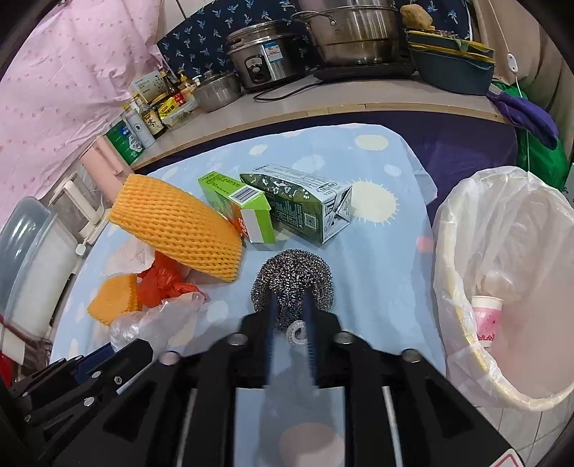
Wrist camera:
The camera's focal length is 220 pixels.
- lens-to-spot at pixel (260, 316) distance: 9.5 centimeters
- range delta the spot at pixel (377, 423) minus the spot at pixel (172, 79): -71.2 centimeters
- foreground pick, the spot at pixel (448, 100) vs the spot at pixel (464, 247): the spot at pixel (464, 247)
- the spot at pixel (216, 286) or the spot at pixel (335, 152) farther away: the spot at pixel (335, 152)
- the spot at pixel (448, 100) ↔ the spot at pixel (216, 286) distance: 51.2 centimeters
